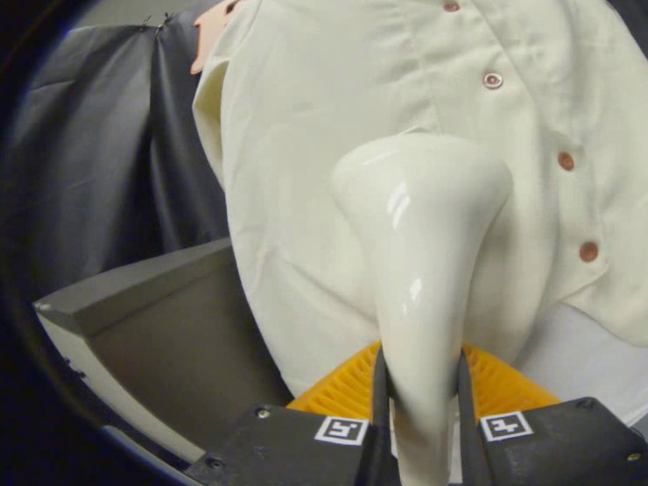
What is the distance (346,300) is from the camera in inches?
7.17

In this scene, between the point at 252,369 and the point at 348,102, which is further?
the point at 252,369

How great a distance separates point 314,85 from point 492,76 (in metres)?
0.126

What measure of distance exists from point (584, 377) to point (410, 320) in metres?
0.179

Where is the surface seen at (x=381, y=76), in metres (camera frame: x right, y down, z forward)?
(0.029, -0.130, 0.164)

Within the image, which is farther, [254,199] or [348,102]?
[254,199]

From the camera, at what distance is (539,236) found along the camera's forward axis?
0.451 ft

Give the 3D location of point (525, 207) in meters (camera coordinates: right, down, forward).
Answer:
(0.119, -0.024, 0.139)

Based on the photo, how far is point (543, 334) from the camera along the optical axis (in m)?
0.147

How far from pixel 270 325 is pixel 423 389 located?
0.415 feet

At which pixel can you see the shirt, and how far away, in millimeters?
(348, 74), 170 millimeters

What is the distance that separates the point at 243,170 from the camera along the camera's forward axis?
8.07 inches

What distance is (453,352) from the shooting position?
0.111 metres

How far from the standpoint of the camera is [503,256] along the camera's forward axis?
5.82 inches

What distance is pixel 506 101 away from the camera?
0.443ft

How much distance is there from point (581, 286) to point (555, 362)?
7.1cm

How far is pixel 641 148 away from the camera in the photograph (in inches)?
4.02

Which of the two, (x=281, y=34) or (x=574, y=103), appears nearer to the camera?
(x=574, y=103)
